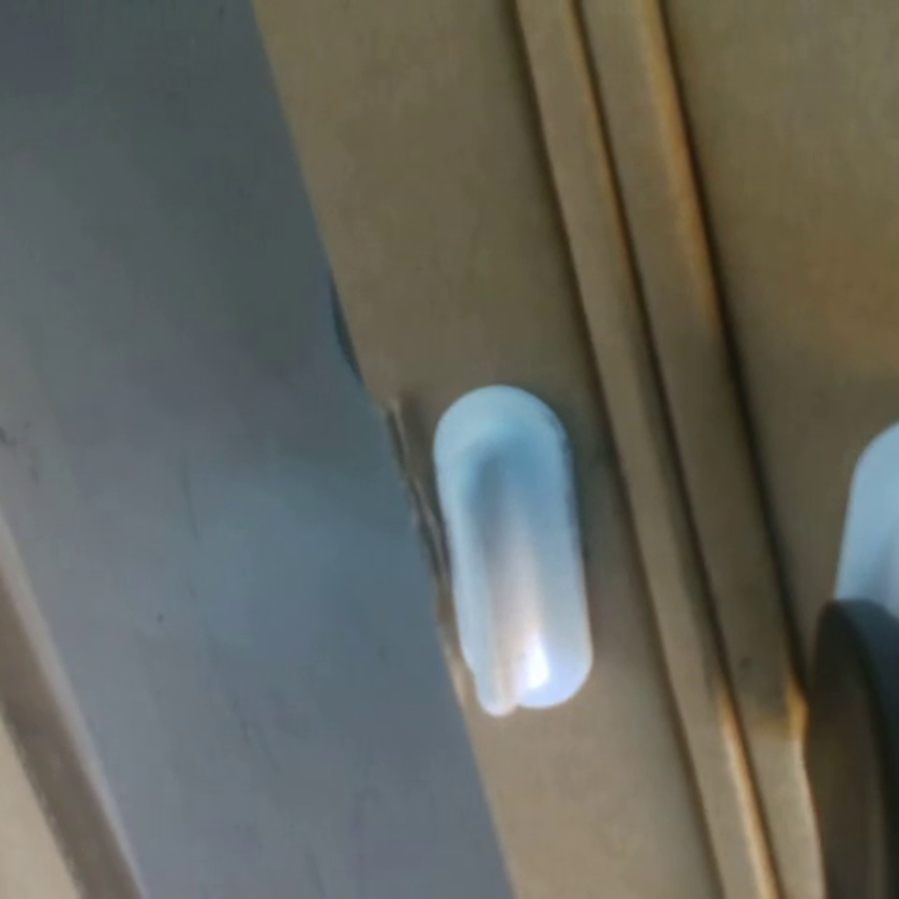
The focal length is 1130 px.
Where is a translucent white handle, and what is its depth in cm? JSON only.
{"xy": [501, 450], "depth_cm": 12.1}
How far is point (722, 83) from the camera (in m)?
0.105
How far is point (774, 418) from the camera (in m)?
0.114
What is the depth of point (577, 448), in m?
0.121
